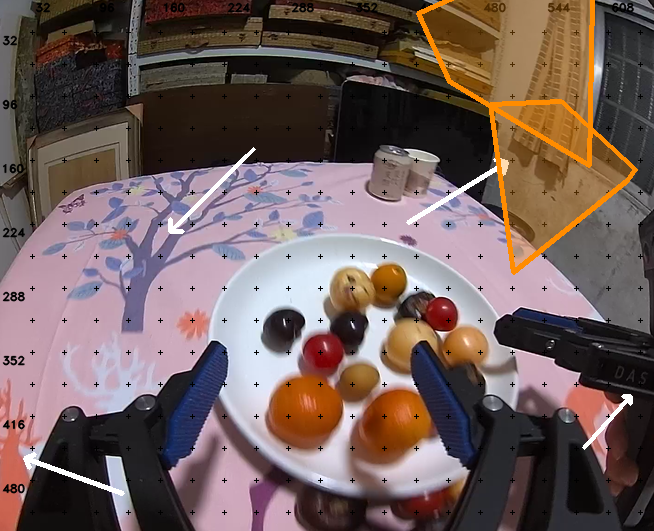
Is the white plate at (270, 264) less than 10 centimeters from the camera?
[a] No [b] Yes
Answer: [a] No
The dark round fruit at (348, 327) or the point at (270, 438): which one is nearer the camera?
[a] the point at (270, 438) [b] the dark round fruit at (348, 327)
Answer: [a] the point at (270, 438)
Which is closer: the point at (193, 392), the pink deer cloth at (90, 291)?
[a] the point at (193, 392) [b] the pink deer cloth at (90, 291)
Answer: [a] the point at (193, 392)
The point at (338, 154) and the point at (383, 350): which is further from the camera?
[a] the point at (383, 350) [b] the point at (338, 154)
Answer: [b] the point at (338, 154)
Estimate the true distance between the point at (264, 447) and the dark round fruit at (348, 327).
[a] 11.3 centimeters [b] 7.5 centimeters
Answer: [a] 11.3 centimeters
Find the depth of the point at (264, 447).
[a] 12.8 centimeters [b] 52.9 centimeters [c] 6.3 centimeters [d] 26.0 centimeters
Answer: [a] 12.8 centimeters
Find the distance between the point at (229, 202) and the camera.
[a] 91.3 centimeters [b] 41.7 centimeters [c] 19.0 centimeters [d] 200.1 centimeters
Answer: [b] 41.7 centimeters
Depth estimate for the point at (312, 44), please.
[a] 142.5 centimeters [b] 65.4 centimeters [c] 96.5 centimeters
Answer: [c] 96.5 centimeters
